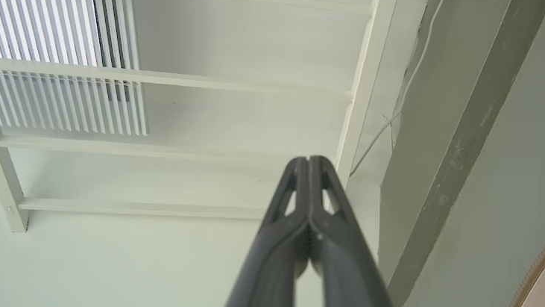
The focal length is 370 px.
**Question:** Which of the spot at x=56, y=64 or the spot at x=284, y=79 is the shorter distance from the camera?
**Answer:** That would be the spot at x=56, y=64.

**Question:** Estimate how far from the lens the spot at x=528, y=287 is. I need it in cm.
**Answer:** Looks like 43.0 cm.

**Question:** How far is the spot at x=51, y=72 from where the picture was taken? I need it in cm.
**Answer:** The depth is 79.4 cm.

